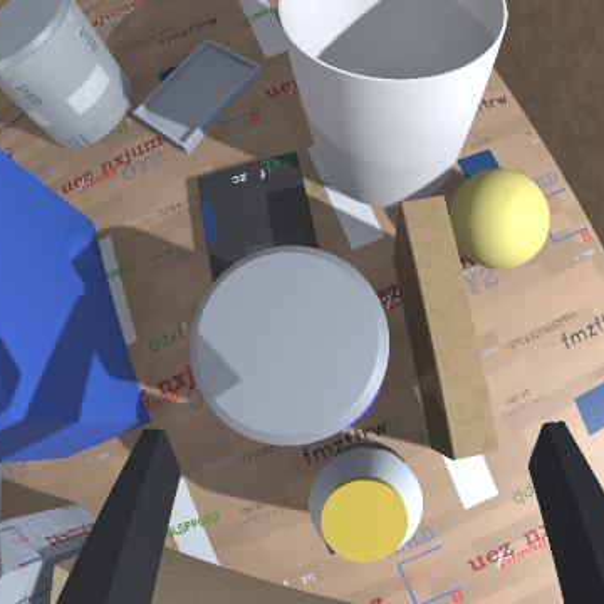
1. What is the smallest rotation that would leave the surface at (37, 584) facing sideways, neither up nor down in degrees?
0
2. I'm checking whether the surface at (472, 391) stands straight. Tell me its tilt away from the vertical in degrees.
90
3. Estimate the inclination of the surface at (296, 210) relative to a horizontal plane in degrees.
0
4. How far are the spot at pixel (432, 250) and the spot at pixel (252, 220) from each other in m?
0.127
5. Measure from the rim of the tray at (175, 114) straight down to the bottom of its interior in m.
0.008
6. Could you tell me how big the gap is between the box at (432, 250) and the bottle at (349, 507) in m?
0.016
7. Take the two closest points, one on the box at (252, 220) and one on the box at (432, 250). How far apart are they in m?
0.041
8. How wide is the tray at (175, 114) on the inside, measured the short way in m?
0.053
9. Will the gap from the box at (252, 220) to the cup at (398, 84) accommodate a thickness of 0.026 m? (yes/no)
no
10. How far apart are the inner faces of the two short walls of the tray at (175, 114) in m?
0.076
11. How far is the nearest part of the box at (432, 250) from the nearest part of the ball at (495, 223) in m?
0.013
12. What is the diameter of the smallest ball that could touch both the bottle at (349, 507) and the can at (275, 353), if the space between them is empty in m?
0.009
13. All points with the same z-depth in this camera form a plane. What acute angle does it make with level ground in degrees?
15
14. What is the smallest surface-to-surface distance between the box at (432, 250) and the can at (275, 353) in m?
0.017
